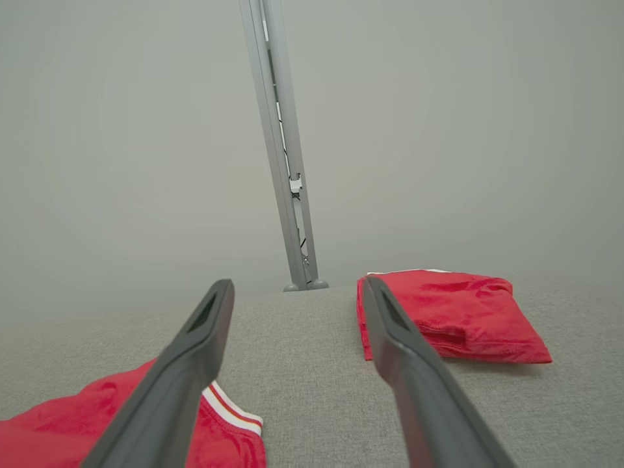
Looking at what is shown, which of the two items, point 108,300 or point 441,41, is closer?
point 441,41

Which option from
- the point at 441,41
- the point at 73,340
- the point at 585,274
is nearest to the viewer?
the point at 73,340

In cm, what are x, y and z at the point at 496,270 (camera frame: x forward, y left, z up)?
(75.9, -42.7, -8.7)

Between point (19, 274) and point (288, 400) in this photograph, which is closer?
point (288, 400)

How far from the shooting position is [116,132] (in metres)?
0.676

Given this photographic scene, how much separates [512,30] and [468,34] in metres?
0.079

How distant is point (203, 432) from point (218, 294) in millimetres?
206

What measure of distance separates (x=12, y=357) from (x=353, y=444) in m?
0.468

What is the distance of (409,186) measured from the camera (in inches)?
28.06

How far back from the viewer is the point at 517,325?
0.270 metres

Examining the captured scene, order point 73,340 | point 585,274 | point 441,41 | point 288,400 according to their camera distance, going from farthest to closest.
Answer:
point 585,274, point 441,41, point 73,340, point 288,400

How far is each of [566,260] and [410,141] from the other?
46.1 cm

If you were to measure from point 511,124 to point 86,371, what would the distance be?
823mm

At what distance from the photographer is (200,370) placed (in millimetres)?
73

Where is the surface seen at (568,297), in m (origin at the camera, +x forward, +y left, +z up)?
(0.386, -0.305, -0.076)

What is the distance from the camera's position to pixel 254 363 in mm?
312

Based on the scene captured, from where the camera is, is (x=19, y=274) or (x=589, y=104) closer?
(x=589, y=104)

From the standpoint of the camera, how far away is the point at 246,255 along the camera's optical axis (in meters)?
0.755

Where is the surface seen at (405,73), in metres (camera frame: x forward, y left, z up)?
(0.648, -0.179, 0.309)

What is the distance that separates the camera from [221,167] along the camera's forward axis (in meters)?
0.697

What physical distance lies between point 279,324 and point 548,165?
661 mm

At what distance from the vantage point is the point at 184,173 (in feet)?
2.300

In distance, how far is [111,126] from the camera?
2.203 feet
